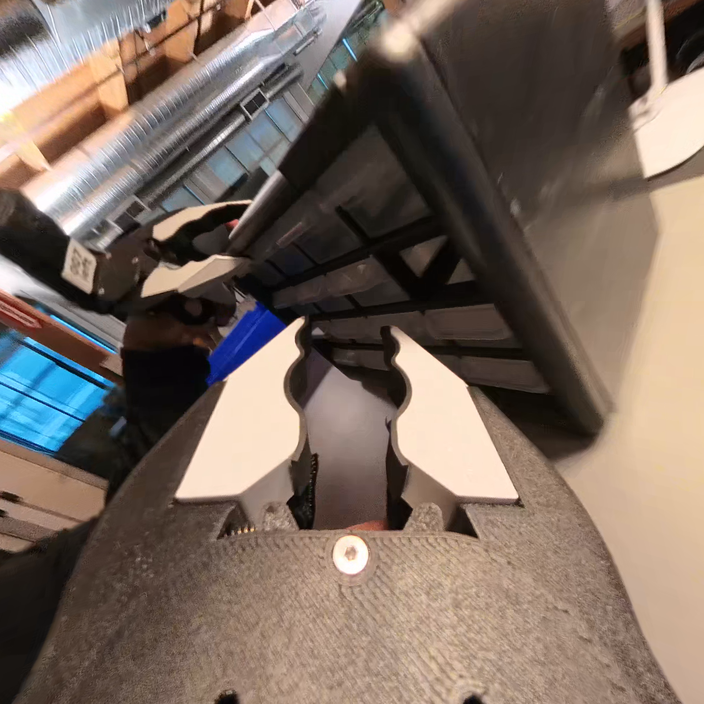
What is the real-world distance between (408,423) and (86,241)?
6.08 meters

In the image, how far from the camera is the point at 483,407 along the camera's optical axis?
87 millimetres

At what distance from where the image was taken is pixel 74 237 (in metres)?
4.18

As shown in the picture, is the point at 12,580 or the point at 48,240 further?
the point at 12,580

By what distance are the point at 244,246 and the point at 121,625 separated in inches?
8.79

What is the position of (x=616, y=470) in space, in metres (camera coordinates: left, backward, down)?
(-0.141, -0.157, 0.063)

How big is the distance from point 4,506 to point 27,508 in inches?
5.53

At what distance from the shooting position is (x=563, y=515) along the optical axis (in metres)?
0.06

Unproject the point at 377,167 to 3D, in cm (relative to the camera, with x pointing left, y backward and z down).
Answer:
(-1.0, -10.9, -6.8)

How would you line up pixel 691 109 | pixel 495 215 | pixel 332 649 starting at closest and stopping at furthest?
pixel 332 649 → pixel 495 215 → pixel 691 109

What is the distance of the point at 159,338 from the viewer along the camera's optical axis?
0.32 m

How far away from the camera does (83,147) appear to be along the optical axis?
3.57 metres

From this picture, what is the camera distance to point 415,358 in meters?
0.11

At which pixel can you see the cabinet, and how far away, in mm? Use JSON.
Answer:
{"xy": [533, 190], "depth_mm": 113}

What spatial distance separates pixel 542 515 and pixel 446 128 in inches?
4.17

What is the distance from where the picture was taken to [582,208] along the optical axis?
137 millimetres

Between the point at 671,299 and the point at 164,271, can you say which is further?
the point at 164,271

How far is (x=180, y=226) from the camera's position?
268 mm
